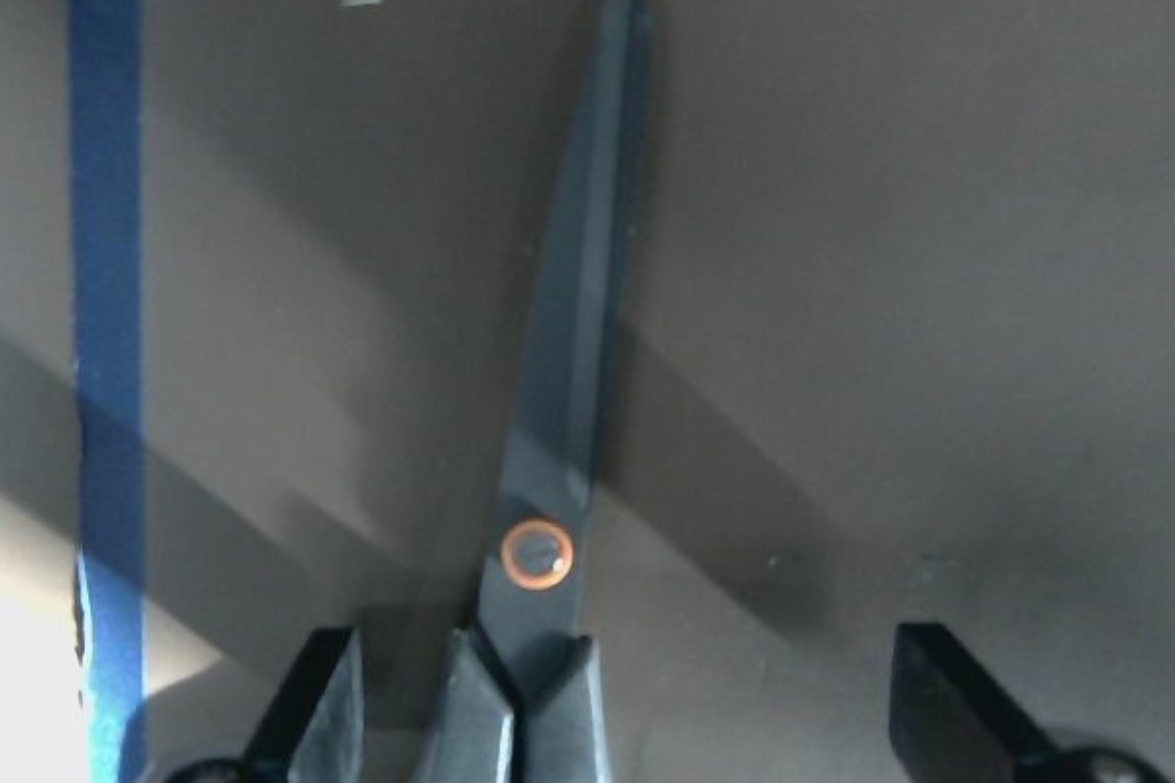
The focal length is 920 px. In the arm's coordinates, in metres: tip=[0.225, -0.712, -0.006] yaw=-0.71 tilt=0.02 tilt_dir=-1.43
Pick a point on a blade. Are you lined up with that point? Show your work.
Blade: pixel (552, 447)
Spot straight below the gripper: (626, 643)
Gap right in the image ≈ -0.012 m
Gap up in the image ≈ 0.038 m
Image right, in the arm's axes = (cos(yaw), sin(yaw)) = (cos(-0.71), sin(-0.71)) = (0.758, -0.652)
Image up, in the arm's axes = (-sin(yaw), cos(yaw)) = (0.652, 0.758)
Move = gap right · image right + gap up · image up = -0.012 · (0.758, -0.652) + 0.038 · (0.652, 0.758) = (0.016, 0.037) m
New position = tip + move = (0.225, -0.712) + (0.016, 0.037) = (0.241, -0.675) m
Distance to move = √(0.016² + 0.037²) = 0.040 m
Lined up (within 0.02 m)? 0.040 ≥ 0.02, so no
